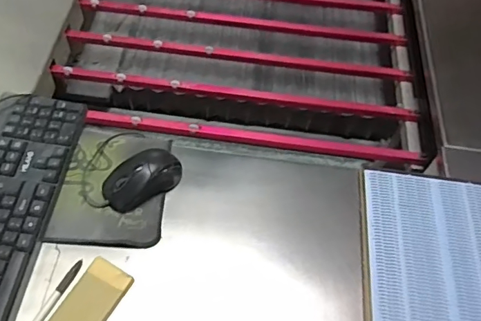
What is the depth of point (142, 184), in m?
0.606
